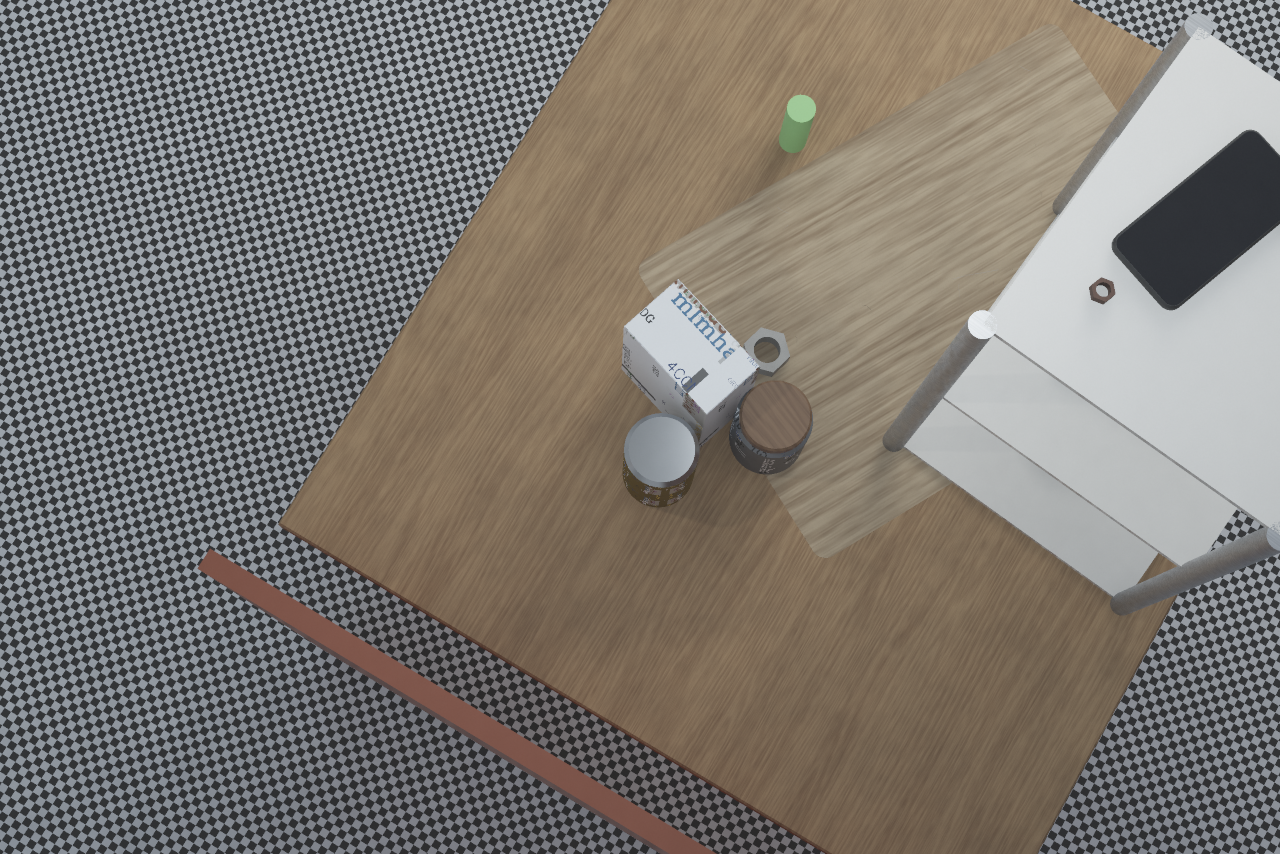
depth at the cylinder seen at (797, 123):
1.89 m
farther from viewpoint the box seen at (687, 361) vs the phone seen at (1204, 221):
The box
the can seen at (660, 459) z distance from camera:
1.79 m
farther from camera (the point at (698, 734) vs the point at (1162, 646)):
The point at (1162, 646)
